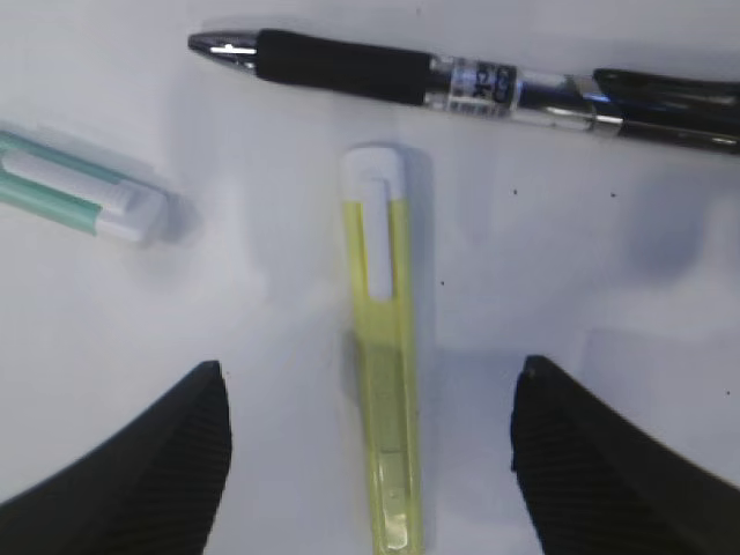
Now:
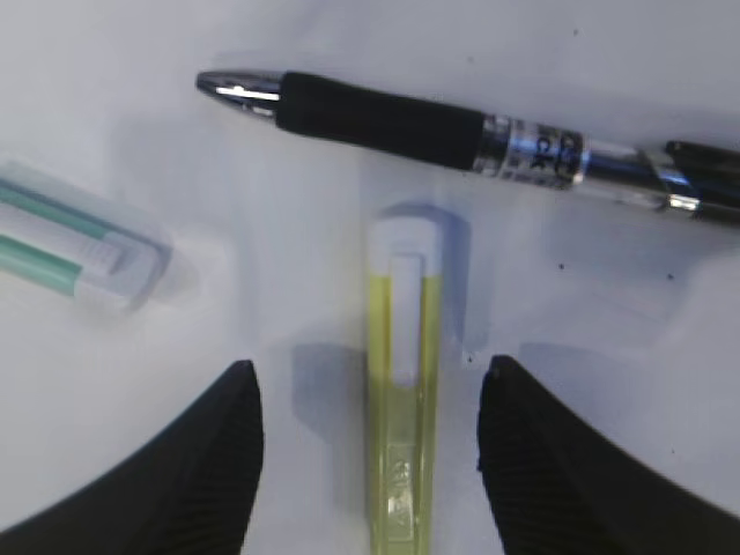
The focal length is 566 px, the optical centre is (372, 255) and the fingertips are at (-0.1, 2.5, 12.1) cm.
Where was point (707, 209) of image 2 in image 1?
[631, 127]
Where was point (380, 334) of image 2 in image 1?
[356, 254]
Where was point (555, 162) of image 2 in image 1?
[493, 90]
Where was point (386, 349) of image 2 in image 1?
[363, 267]
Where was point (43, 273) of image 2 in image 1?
[68, 213]
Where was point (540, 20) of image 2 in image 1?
out of view
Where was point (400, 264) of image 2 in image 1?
[368, 188]
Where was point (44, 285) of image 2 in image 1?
[70, 225]
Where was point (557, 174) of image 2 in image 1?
[496, 100]
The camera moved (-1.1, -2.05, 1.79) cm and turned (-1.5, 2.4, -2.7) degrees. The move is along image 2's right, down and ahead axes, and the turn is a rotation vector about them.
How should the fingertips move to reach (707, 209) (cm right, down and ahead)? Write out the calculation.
In image 1: (631, 127)
Lens distortion: small
Without the rotation = (631, 127) rotated by (1.5, -2.4, 2.7) degrees = (610, 125)
Parallax in x = 610 − 707 = -97 px
Pixels from centre = 610 − 372 = 238 px
Depth = (focal length × move right − pixels from centre × move ahead) / parallax = (566 × (-1.1) − 238 × 1.79) / (-97) = (-622.6 − 426.02) / (-97) = -1048.62 / (-97) = 10.8 cm
Right of the camera = (x − centre x) × depth / focal length = (707 − 372) × 10.8 / 566 = 6.4 cm
Down from the camera = (y − centre y) × depth / focal length = (209 − 255) × 10.8 / 566 = -0.9 cm
Offset = (right, down, depth) − fingertips = (6.4, -0.9, 10.8) − (-0.1, 2.5, 12.1) = (6.5, -3.4, -1.3) cm
Between the fingers? no
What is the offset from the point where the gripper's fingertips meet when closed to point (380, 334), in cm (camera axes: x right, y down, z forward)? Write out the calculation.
In image 1: (356, 254)
Lens distortion: small
Without the rotation = (356, 254) rotated by (1.5, -2.4, 2.7) degrees = (333, 238)
Parallax in y = 238 − 334 = -96 px
Pixels from centre = 238 − 255 = -17 px
Depth = (focal length × move down − pixels from centre × move ahead) / parallax = (566 × (-2.05) − (-17) × 1.79) / (-96) = (-1160.3 − (-30.43)) / (-96) = -1129.87 / (-96) = 11.8 cm
Right of the camera = (x − centre x) × depth / focal length = (380 − 372) × 11.8 / 566 = 0.2 cm
Down from the camera = (y − centre y) × depth / focal length = (334 − 255) × 11.8 / 566 = 1.6 cm
Offset = (right, down, depth) − fingertips = (0.2, 1.6, 11.8) − (-0.1, 2.5, 12.1) = (0.3, -0.9, -0.3) cm
Between the fingers? yes
